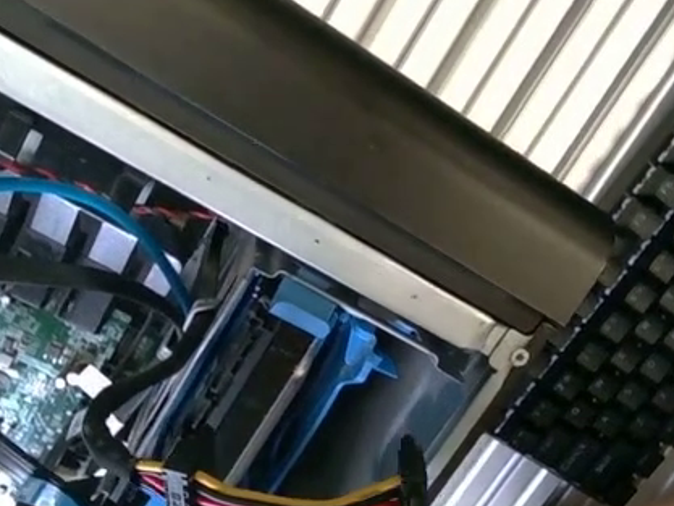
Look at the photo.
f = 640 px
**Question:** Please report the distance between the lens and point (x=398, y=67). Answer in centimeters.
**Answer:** 30.9 cm.

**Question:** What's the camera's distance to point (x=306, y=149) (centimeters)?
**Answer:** 14.4 cm.

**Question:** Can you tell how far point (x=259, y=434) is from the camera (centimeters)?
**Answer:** 18.2 cm.

